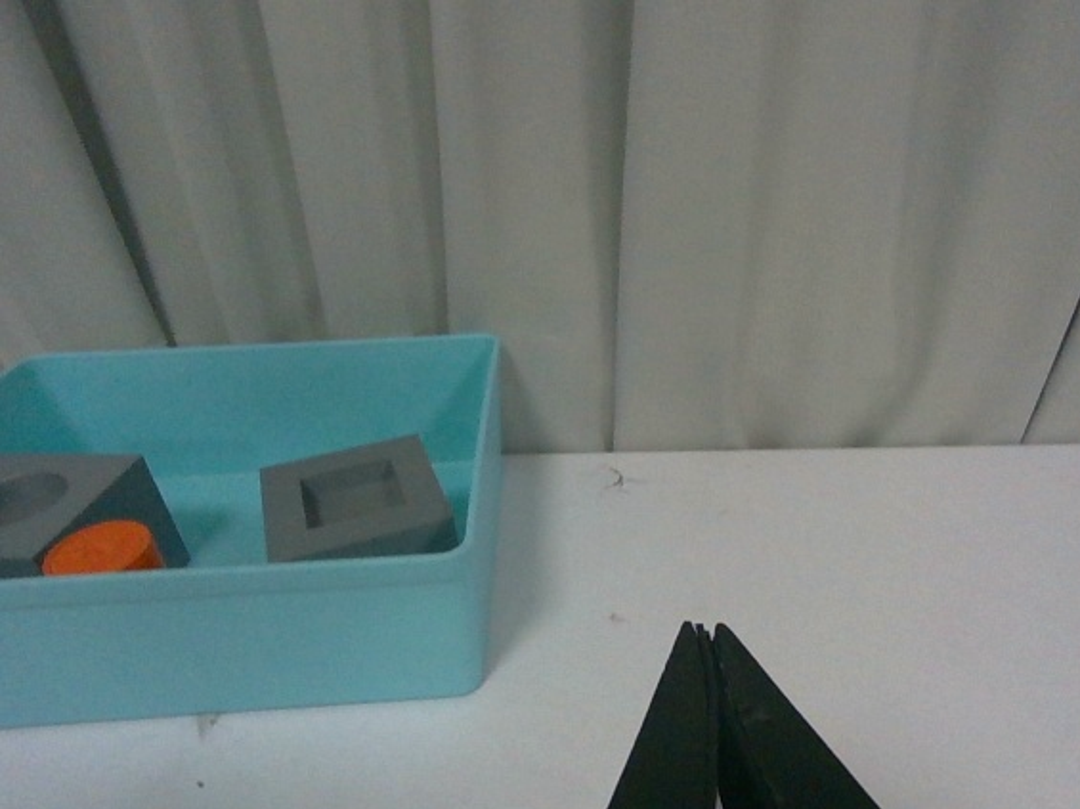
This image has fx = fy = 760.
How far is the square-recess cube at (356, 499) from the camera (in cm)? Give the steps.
Physical size ≈ 9.2 cm
Edge pixels: (265, 508), (442, 492)
Size in pixels = √((442 - 265)² + (508 - 492)²) = 178 px
Distance = focal length · physical size / size in pixels = 760 · 9.2 / 178 = 39.3 cm
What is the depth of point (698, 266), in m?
0.489
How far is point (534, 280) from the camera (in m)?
0.501
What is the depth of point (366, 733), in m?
0.378
